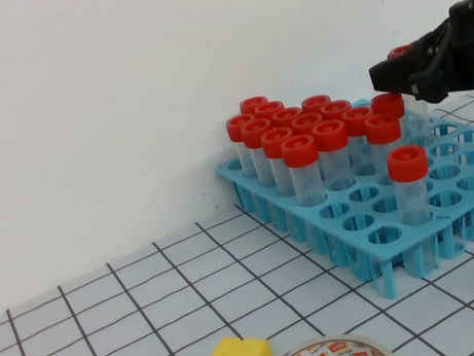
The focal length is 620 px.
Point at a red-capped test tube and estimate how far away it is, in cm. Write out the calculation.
Pixel: (330, 133)
Endpoints: (326, 121), (343, 188)
Span in pixels = √((343 − 326)² + (188 − 121)²) = 69 px
Actual span ≈ 6.0 cm
Distance from the camera = focal length × actual span / span in pixels = 620 × 6.0 / 69 = 53.9 cm
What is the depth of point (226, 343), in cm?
42.5
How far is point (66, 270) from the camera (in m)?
0.59
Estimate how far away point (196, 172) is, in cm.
63.5
